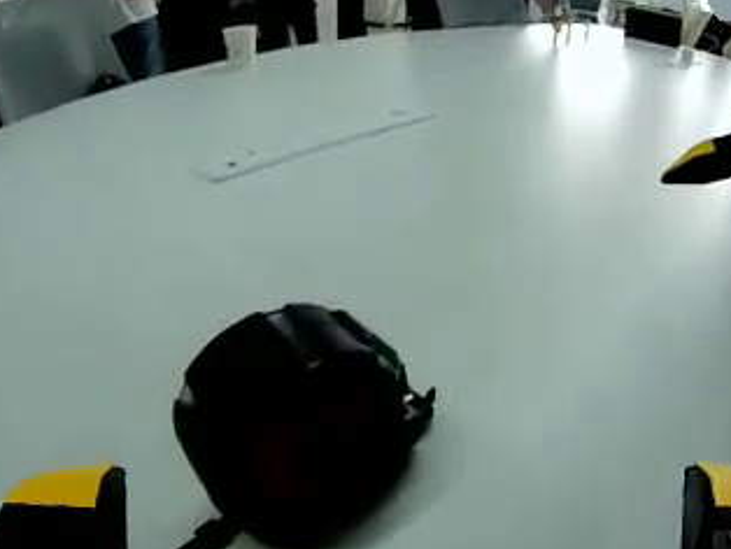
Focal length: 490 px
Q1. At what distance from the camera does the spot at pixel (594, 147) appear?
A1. Approx. 0.535 meters.

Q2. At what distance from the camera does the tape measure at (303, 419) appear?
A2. Approx. 0.151 meters.

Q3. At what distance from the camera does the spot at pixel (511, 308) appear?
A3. Approx. 0.304 meters.

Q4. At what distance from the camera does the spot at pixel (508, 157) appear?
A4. Approx. 0.505 meters.

